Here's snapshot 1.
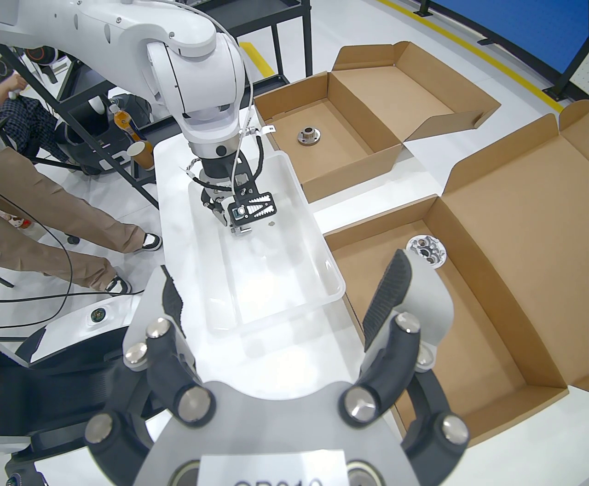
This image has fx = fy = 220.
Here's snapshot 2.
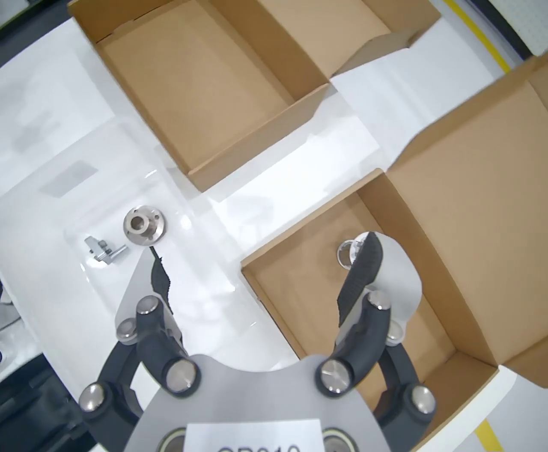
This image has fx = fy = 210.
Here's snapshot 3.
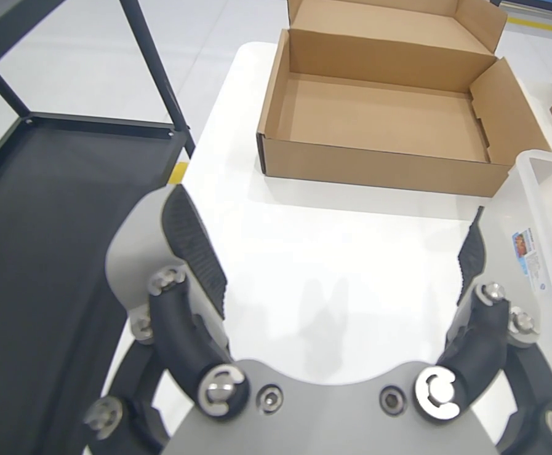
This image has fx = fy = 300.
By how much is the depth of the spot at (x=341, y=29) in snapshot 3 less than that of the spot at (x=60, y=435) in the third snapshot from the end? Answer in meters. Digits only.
0.132
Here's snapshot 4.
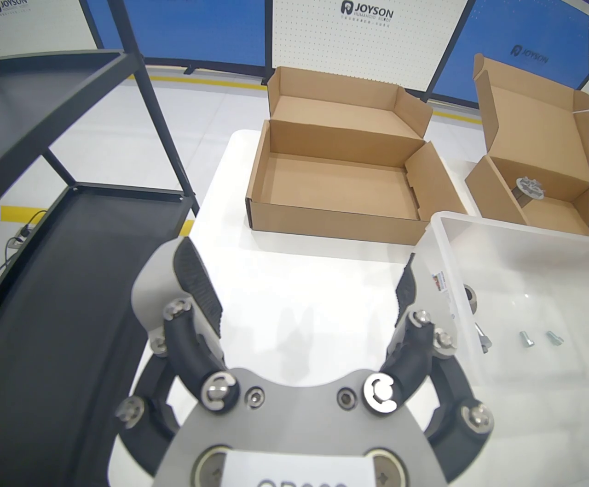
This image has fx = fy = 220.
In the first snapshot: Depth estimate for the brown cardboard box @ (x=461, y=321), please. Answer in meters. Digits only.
0.335
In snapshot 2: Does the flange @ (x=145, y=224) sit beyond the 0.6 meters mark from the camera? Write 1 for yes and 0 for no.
0
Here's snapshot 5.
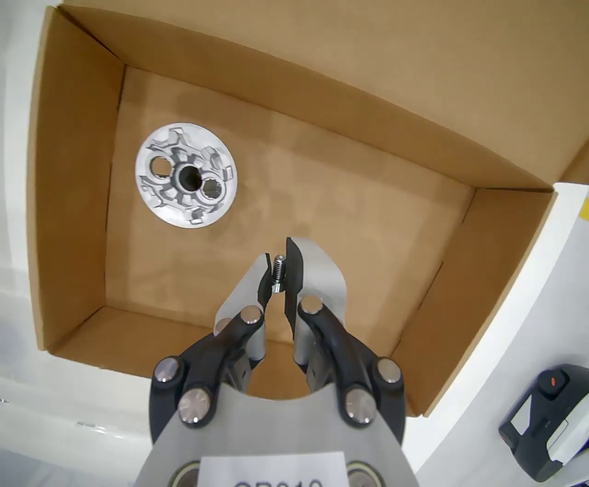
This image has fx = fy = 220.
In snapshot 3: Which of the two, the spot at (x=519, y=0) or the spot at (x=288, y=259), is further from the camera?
spot at (x=519, y=0)
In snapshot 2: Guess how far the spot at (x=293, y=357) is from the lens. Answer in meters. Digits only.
0.291
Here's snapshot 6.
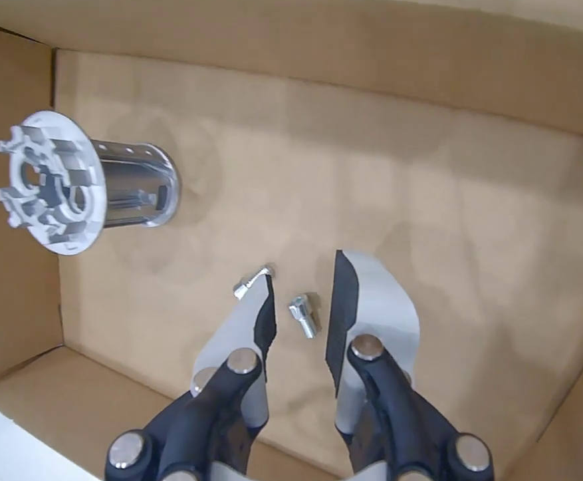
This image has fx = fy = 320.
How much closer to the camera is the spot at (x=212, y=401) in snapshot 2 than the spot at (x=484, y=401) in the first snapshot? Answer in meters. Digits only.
0.238
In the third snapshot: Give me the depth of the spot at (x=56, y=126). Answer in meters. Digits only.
0.669
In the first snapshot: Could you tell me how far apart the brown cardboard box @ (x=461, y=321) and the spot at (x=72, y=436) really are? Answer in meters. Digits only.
0.961
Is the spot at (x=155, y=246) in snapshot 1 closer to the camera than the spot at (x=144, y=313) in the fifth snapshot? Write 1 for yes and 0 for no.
0
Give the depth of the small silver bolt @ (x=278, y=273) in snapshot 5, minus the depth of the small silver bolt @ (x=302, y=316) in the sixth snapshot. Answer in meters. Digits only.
-0.040
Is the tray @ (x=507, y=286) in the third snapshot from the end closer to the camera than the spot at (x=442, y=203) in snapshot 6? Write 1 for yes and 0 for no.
0
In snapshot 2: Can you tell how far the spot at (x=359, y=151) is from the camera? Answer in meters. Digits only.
0.317
